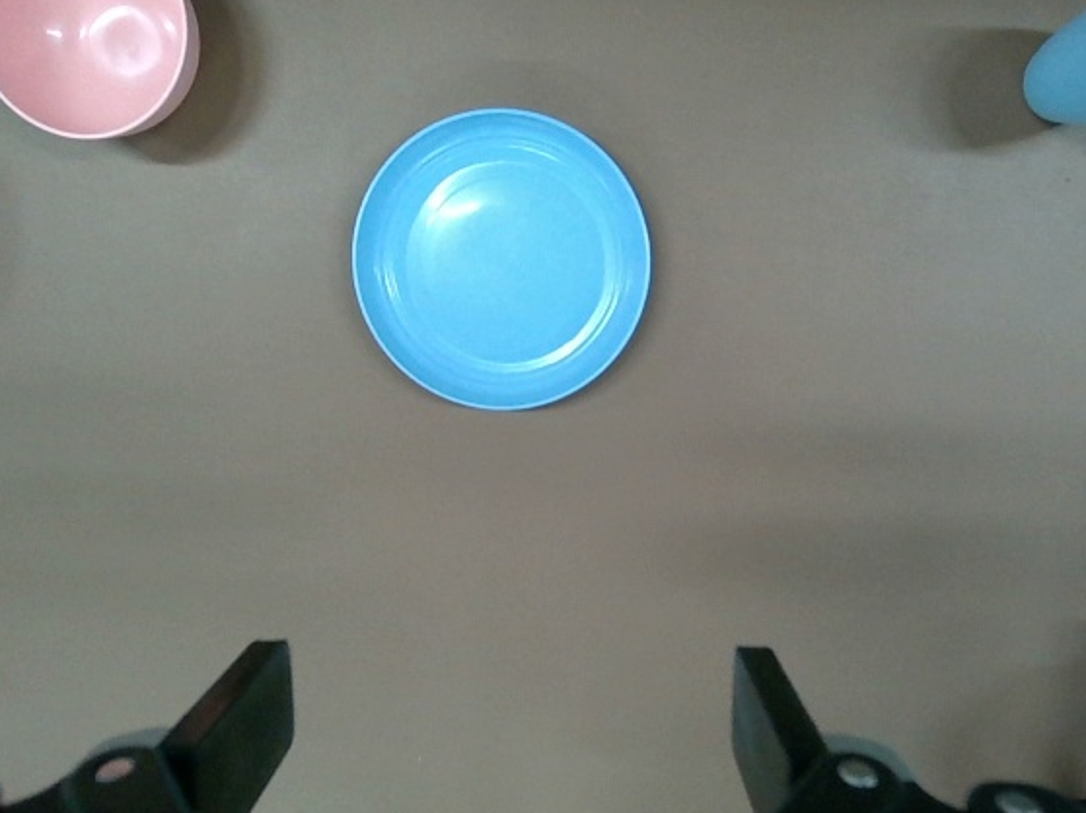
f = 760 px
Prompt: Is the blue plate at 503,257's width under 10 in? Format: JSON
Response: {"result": true}

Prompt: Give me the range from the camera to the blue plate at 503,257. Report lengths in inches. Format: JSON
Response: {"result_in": 20.5}

